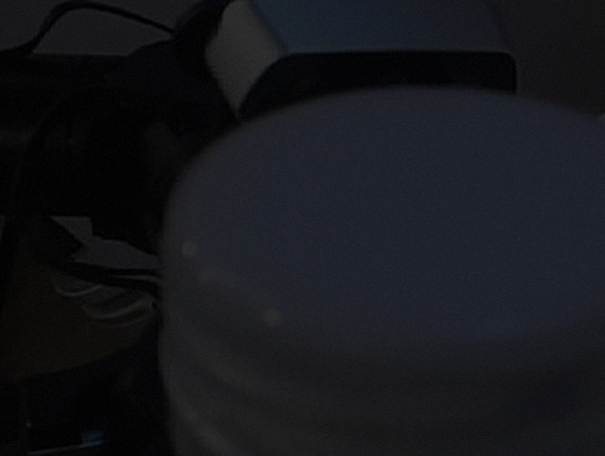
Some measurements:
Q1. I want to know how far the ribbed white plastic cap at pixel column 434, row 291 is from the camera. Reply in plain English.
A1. Somewhere near 0.071 meters.

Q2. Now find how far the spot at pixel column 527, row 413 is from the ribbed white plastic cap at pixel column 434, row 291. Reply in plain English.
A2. It's about 0.010 meters.

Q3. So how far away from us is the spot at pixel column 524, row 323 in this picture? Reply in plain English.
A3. I'd estimate 0.069 meters.

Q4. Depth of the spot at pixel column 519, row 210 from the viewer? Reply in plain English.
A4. The spot at pixel column 519, row 210 sits about 0.078 meters away.

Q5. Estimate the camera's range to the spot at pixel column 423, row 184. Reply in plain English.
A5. Depth: 0.081 meters.

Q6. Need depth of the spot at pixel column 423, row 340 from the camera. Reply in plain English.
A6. It's about 0.068 meters away.

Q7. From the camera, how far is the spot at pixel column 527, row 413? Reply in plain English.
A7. The depth is 0.069 meters.

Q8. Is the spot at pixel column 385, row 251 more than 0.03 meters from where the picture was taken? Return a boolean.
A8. true

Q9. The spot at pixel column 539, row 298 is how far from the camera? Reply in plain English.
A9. It's roughly 0.071 meters from the lens.

